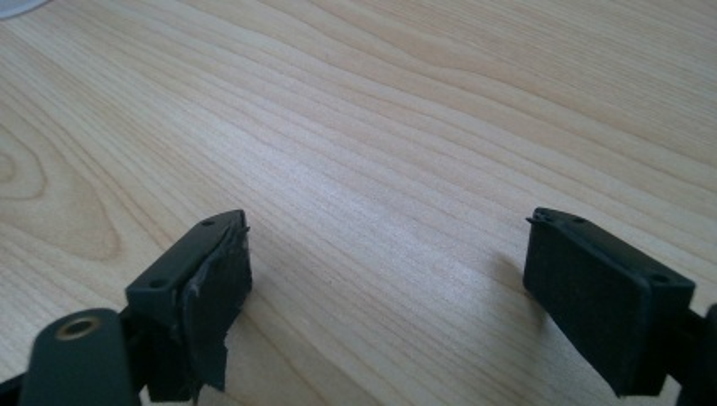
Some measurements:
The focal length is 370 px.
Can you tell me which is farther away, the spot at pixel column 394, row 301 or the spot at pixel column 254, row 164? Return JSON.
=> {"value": "spot at pixel column 254, row 164"}
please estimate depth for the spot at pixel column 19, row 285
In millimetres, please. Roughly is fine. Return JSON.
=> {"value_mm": 106}
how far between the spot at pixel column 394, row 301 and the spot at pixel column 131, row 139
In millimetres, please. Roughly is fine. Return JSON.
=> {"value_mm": 108}
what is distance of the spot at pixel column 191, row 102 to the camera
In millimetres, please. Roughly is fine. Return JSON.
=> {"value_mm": 139}
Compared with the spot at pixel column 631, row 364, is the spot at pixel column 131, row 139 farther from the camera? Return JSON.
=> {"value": true}
